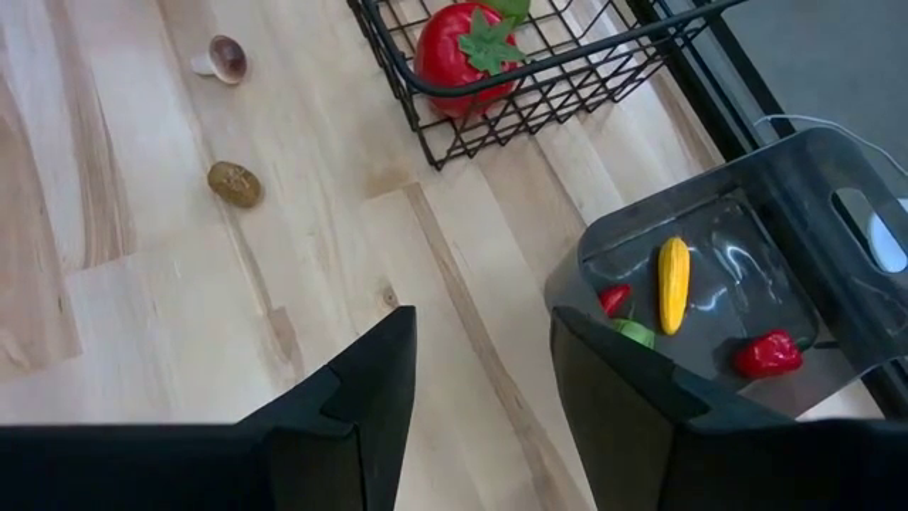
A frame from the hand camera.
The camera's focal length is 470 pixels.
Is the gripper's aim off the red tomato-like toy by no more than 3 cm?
no

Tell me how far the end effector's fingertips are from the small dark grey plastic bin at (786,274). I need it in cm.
31.8 cm

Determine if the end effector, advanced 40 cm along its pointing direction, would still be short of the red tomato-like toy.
no

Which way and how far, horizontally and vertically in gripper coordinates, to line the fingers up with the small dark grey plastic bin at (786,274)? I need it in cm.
right 22.9 cm, down 7.5 cm

